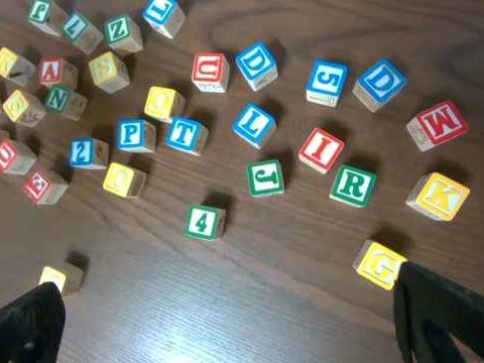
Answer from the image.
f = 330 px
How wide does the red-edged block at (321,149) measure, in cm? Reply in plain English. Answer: For the red-edged block at (321,149), the width is 3.0 cm.
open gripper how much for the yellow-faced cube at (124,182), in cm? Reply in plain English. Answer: The physical width of the yellow-faced cube at (124,182) comes out to 3.9 cm.
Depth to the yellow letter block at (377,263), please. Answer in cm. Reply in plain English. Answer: The photo places the yellow letter block at (377,263) at a depth of 27.1 cm.
